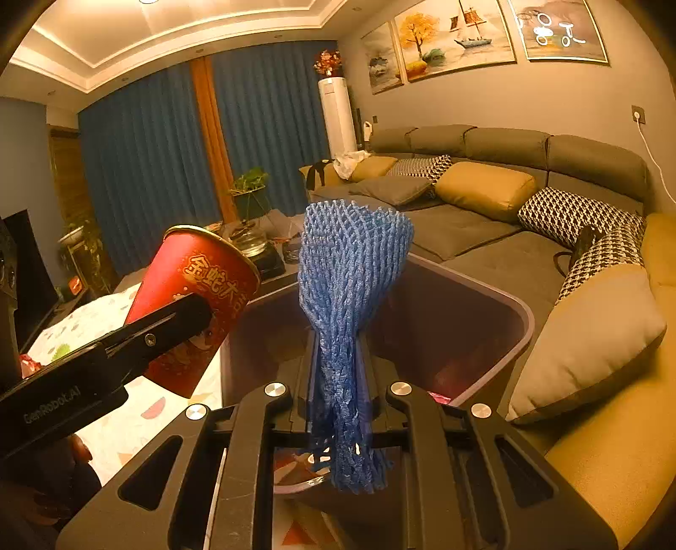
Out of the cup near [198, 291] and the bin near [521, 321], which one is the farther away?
The bin.

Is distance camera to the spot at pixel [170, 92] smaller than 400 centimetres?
Yes.

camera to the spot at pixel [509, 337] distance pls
17.7 centimetres.

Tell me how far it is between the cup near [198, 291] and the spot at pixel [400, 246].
11.8 centimetres.

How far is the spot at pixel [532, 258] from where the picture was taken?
79.7 centimetres.

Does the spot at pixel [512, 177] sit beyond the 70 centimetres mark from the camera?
Yes.

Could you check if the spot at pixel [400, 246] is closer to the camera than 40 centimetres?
Yes.

